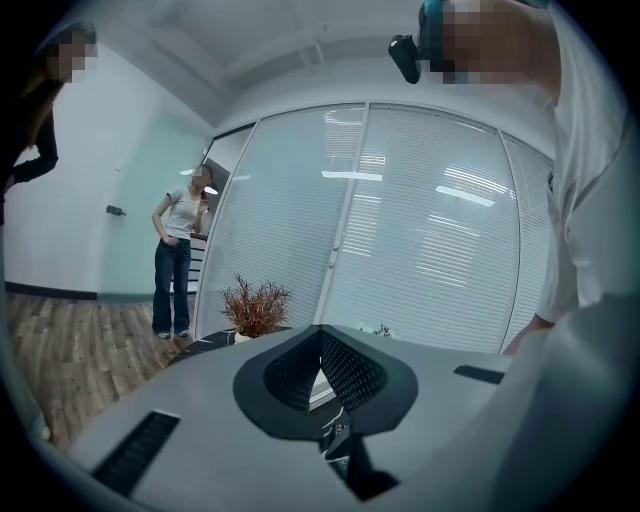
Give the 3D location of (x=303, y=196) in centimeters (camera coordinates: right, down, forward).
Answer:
(-9.7, -37.1, 92.5)

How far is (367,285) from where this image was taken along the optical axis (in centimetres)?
73.8

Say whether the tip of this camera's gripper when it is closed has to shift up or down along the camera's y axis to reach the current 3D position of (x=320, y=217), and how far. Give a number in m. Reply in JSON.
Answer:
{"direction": "up", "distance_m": 0.271}

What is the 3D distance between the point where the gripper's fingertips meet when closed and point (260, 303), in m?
0.354

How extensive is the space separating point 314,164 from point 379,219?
1.896 feet

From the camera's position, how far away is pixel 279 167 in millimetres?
1030

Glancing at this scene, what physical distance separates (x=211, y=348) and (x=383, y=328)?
2.149 feet

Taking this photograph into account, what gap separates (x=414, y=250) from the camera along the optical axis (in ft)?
2.245

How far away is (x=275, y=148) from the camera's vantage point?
3.550ft

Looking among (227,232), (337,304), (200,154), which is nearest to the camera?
(337,304)

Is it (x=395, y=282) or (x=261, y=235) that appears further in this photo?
(x=261, y=235)

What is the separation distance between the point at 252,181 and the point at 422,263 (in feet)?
4.296

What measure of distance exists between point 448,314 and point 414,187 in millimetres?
692

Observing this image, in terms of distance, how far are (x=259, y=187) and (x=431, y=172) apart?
1171 mm

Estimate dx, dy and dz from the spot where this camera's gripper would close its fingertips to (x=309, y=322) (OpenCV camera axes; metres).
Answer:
(-0.060, 0.329, 0.694)

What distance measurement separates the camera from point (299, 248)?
88.7cm

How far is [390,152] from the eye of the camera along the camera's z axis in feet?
2.563

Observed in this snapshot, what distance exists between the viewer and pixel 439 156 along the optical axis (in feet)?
2.226

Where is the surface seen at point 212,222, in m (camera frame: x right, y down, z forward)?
(-0.978, -0.296, 1.210)

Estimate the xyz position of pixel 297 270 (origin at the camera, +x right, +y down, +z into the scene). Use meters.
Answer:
(-0.124, 0.094, 0.873)

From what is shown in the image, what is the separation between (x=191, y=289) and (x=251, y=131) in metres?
2.566

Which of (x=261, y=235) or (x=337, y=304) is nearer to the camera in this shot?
(x=337, y=304)

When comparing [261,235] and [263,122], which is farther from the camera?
[263,122]

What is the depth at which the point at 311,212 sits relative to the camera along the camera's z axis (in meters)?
0.892

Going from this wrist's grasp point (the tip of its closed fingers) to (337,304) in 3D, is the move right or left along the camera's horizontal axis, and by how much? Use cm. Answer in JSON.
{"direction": "right", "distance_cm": 9.1}

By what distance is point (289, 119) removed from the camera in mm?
1097

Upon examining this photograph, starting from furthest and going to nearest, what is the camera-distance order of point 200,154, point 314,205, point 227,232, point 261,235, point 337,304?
point 200,154 → point 227,232 → point 261,235 → point 314,205 → point 337,304
